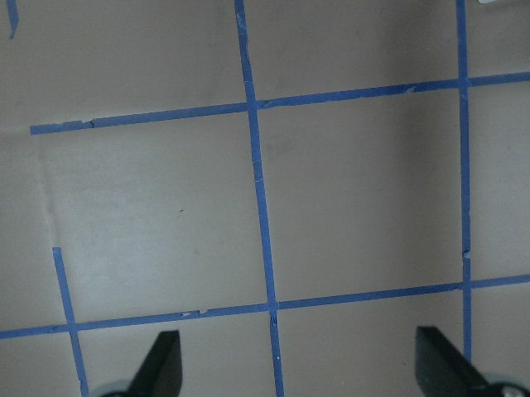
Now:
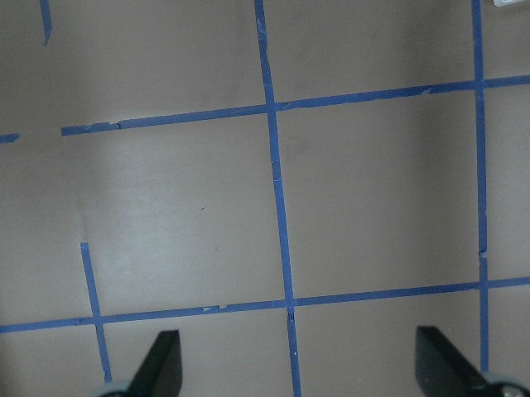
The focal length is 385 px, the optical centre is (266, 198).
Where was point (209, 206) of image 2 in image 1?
[189, 208]
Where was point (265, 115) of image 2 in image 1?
[245, 113]
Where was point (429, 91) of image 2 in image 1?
[413, 89]
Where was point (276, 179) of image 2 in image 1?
[257, 180]
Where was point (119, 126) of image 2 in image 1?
[92, 124]
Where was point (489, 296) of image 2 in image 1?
[473, 296]
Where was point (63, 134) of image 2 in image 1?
[32, 133]
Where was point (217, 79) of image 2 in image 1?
[195, 76]
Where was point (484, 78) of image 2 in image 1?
[468, 76]
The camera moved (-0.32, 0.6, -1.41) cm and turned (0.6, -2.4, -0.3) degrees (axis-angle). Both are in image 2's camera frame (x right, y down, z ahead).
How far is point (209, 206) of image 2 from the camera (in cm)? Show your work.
Match in image 1: (189, 208)
Lens distortion: small
With the camera's turn undone = (189, 208) rotated by (-0.6, 2.4, 0.3) degrees = (206, 212)
Disparity in y = 212 - 206 = 6 px, too small to triangulate
Depth ≈ 46.7 cm
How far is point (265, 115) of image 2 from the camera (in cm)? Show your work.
Match in image 1: (245, 113)
Lens distortion: small
With the camera's turn undone = (245, 113) rotated by (-0.6, 2.4, 0.3) degrees = (262, 117)
Disparity in x = 262 - 265 = -3 px, too small to triangulate
Depth ≈ 44.8 cm
